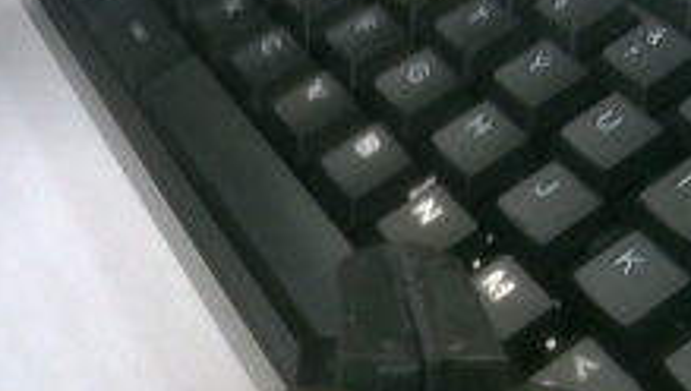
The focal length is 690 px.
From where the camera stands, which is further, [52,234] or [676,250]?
[52,234]

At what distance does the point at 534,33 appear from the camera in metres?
0.148

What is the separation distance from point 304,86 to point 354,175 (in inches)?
1.02

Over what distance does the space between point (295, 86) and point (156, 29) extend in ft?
0.138

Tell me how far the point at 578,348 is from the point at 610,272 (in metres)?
0.015

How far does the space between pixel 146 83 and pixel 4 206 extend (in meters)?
0.047

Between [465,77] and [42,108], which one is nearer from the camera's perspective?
[465,77]

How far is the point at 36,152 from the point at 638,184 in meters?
0.139

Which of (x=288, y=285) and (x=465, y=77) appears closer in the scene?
(x=288, y=285)

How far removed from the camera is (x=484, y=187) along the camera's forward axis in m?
0.125

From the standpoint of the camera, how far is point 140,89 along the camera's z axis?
6.11 inches

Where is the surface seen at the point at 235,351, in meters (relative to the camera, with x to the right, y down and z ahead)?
(-0.022, 0.031, 0.133)

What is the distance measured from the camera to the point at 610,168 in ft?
0.397

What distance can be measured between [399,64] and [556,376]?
0.242ft

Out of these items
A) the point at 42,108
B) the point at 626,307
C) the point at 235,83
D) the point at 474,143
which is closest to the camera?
the point at 626,307

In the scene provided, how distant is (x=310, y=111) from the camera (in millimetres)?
140

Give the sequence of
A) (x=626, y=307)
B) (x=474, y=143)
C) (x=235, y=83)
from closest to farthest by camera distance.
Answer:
(x=626, y=307) → (x=474, y=143) → (x=235, y=83)

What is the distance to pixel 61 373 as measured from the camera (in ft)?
0.446

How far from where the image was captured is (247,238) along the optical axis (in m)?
0.127

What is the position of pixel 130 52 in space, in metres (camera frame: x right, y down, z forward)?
(-0.050, -0.033, 0.162)

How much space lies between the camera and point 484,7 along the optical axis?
5.85 inches

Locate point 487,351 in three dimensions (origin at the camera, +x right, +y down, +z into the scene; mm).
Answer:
(15, 17, 74)

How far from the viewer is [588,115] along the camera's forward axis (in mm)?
128
